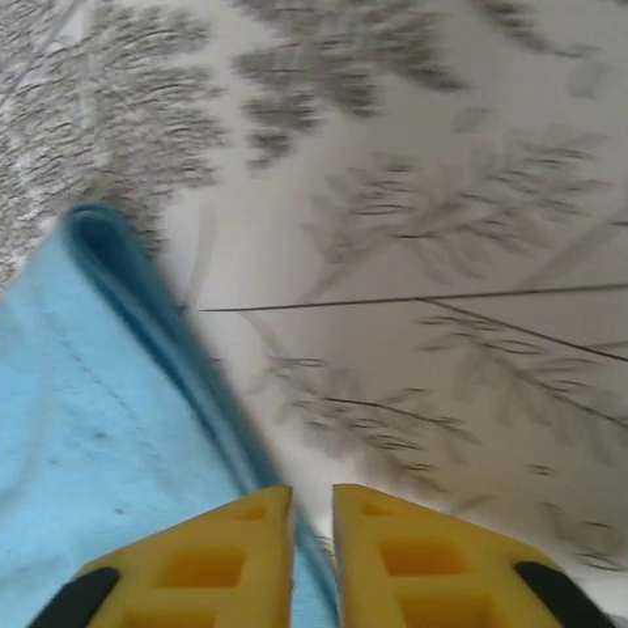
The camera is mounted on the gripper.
* **required lateral move for the blue cloth at (x=81, y=431):** left
* **jaw tips to the blue cloth at (x=81, y=431) forward along the approach axis:** 0.029 m
